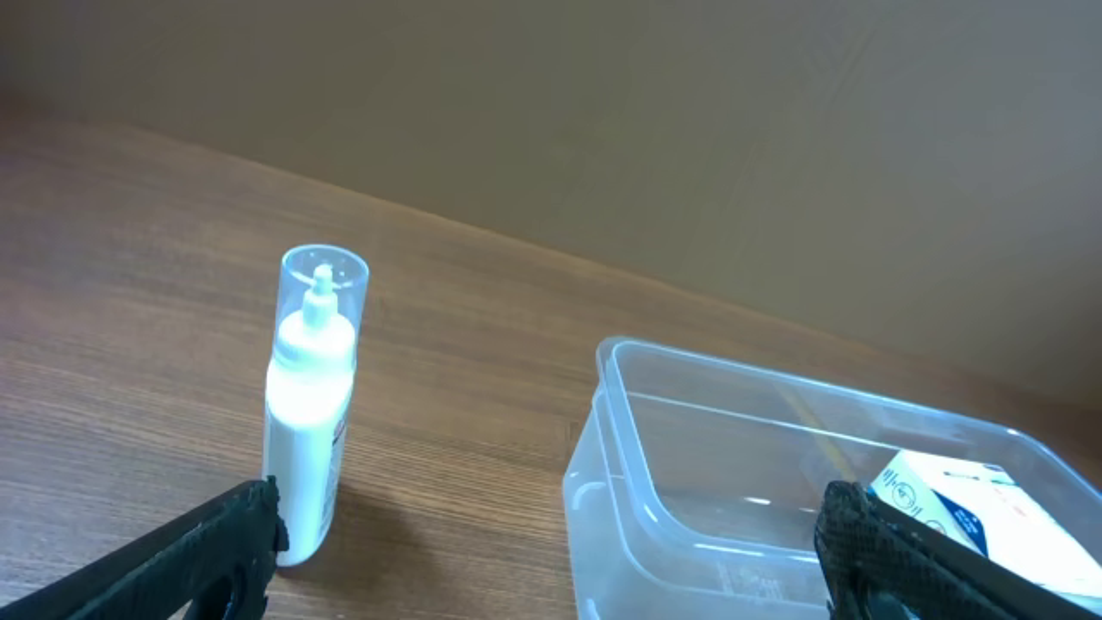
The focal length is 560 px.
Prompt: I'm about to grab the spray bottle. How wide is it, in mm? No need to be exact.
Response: 29

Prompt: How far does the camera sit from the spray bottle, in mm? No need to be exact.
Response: 197

